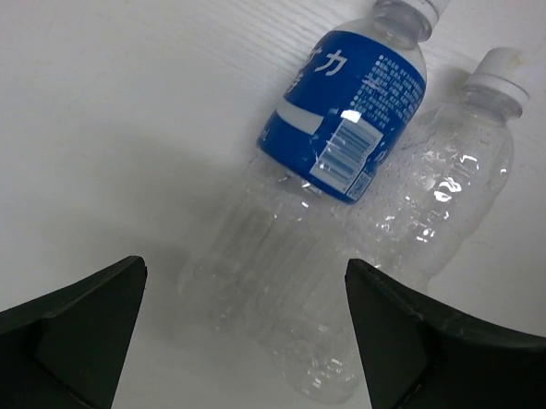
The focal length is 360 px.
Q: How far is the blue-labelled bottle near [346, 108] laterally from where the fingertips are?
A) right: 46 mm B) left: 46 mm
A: A
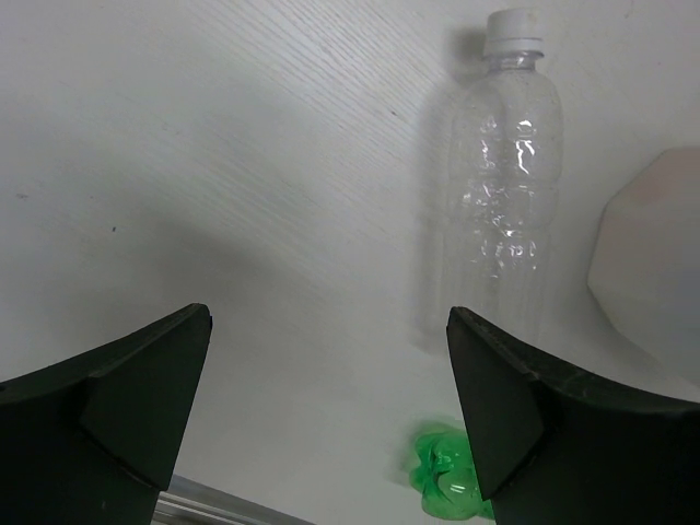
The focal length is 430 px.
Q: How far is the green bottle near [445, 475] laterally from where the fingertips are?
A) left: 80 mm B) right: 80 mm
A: B
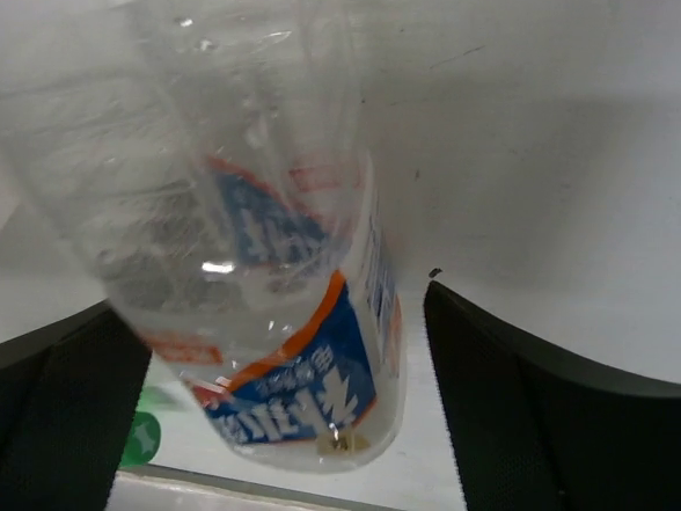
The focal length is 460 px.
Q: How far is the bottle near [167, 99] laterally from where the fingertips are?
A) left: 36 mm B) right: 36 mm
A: A
